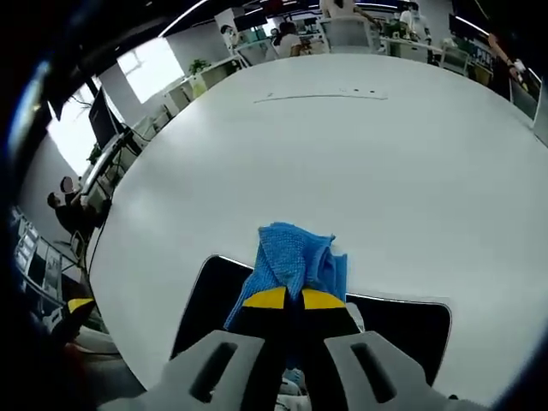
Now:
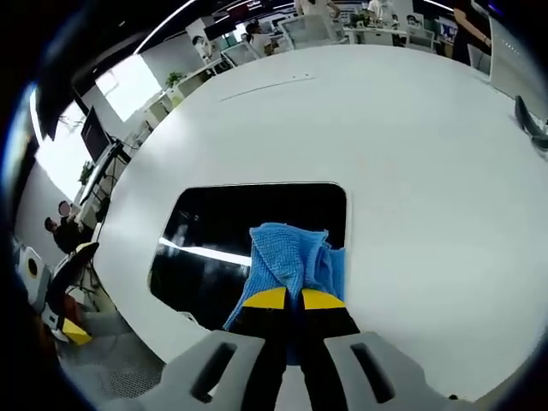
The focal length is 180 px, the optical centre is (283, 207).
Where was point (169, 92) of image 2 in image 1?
[192, 79]
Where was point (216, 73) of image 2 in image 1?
[242, 66]
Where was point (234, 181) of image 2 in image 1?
hidden
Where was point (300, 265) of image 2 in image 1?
moved
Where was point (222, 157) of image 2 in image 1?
[273, 208]
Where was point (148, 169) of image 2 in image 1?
[158, 180]
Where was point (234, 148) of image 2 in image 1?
[292, 195]
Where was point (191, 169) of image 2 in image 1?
[220, 211]
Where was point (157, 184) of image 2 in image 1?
[169, 214]
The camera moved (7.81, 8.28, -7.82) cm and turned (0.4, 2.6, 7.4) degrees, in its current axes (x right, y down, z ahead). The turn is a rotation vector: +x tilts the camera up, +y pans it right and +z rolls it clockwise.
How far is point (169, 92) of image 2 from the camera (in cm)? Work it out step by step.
Same point in image 1: (192, 79)
Lens distortion: too large to triangulate
Estimated depth ≈ 257.5 cm
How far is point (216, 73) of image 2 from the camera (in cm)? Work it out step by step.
Same point in image 1: (242, 66)
Lens distortion: too large to triangulate
Estimated depth ≈ 276.1 cm
